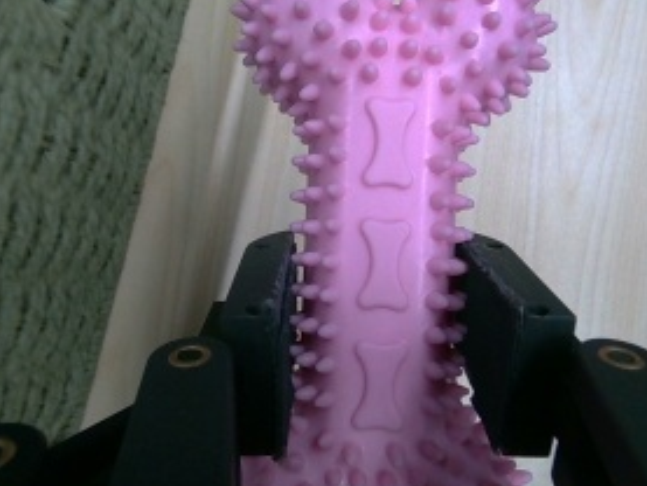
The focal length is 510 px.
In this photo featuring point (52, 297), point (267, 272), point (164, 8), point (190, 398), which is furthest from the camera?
point (164, 8)

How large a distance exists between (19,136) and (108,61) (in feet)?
0.152

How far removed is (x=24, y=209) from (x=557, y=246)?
190mm

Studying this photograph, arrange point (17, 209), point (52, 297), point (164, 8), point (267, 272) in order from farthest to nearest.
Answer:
1. point (164, 8)
2. point (52, 297)
3. point (17, 209)
4. point (267, 272)

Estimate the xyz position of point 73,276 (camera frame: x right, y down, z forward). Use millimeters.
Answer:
(-84, 11, 172)

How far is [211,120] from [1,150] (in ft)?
0.317

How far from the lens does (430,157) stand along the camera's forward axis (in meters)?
0.089

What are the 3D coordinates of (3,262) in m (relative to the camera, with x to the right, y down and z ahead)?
(-0.087, 0.005, 0.137)

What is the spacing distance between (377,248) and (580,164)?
15.9 centimetres

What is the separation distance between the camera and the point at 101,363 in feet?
0.668

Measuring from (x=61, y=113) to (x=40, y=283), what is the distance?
2.04 inches

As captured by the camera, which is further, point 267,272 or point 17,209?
point 17,209

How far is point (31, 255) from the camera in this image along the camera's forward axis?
14.8 cm

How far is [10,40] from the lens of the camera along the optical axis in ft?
0.403

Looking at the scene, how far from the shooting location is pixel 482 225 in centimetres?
20.7

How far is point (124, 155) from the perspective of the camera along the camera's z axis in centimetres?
18.8

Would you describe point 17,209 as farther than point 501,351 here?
Yes

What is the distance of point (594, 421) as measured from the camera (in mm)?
62

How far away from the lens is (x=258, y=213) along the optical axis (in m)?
0.209

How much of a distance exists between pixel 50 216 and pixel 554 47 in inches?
8.07

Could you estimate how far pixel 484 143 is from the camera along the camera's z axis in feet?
0.689

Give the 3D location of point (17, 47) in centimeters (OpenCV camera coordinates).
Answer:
(-7.6, -4.8, 12.6)

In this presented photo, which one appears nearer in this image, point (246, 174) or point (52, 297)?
point (52, 297)
